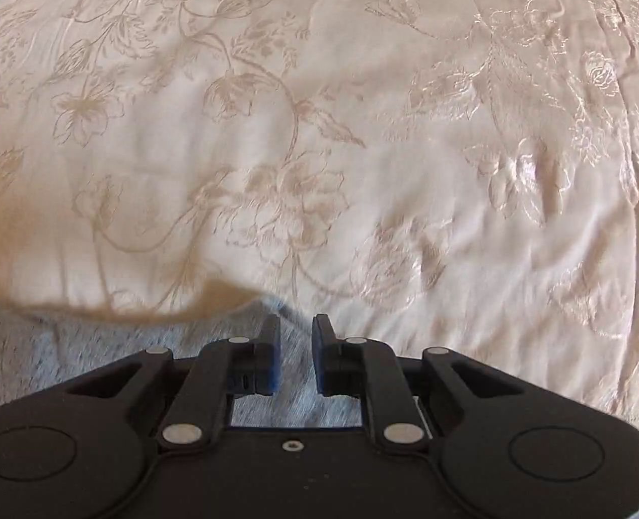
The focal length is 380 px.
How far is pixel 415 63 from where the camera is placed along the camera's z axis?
0.24m

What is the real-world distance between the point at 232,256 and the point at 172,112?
0.12 m

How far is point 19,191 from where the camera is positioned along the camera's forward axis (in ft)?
0.75

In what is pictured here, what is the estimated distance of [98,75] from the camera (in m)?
0.25

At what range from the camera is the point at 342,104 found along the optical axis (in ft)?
0.78

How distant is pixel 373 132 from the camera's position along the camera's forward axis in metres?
0.23

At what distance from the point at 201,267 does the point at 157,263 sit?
0.098 feet

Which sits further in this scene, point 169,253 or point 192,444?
point 169,253

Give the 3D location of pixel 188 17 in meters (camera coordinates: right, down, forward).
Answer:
(-0.114, -0.213, 0.265)

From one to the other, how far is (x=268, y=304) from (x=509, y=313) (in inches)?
5.73

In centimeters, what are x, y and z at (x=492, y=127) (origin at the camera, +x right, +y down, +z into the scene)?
(12.4, -9.1, 23.2)

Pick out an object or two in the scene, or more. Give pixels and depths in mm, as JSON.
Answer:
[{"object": "grey marled sweatpants", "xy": [40, 360], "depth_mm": 180}]

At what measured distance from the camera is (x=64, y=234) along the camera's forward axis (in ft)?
0.73

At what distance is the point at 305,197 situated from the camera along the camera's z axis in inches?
8.84

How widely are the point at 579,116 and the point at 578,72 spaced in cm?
5.7

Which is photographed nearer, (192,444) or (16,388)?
(192,444)

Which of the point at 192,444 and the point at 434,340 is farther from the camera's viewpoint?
the point at 434,340

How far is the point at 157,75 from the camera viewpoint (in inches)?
9.89
